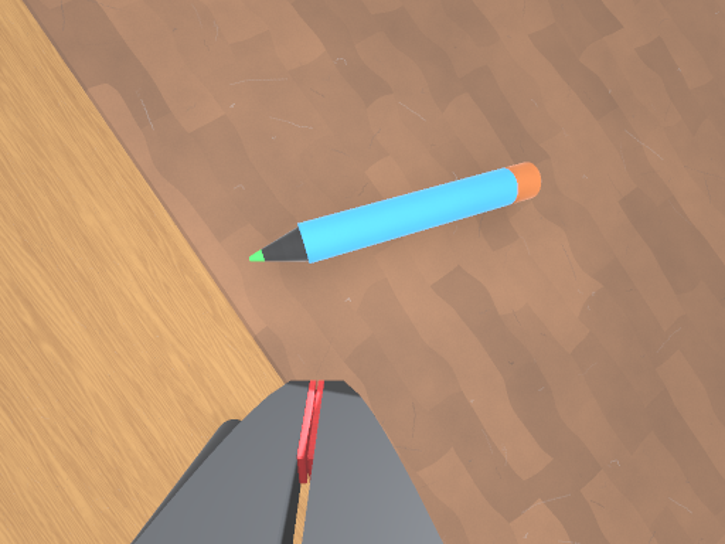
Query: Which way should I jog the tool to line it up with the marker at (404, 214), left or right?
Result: right
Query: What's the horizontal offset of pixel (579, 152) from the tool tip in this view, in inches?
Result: right by 5.5 inches
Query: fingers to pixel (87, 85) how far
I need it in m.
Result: 0.168 metres
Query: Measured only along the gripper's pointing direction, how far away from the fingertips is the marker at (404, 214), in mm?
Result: 52 millimetres
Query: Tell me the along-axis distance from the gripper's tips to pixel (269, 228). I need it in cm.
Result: 5.8 centimetres
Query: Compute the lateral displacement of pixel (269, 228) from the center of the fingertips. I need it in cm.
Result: left by 2.6 centimetres
